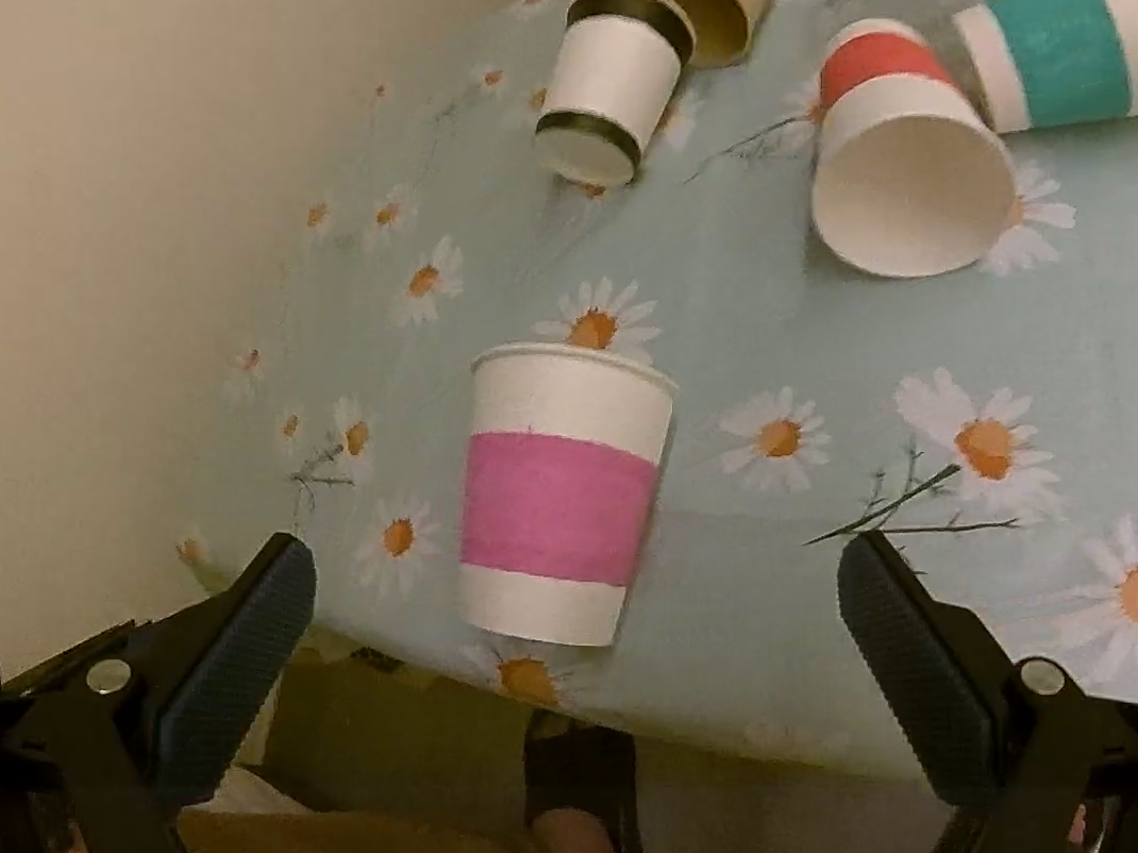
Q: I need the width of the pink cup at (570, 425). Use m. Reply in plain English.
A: Side to side, the width of the pink cup at (570, 425) is about 0.062 m.
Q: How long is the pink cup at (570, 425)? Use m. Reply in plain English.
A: The span of the pink cup at (570, 425) along its longest direction is 0.092 m.
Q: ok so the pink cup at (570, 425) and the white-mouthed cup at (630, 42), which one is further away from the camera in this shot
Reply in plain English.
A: In terms of distance to the camera, between the pink cup at (570, 425) and the white-mouthed cup at (630, 42) the larger belongs to the white-mouthed cup.
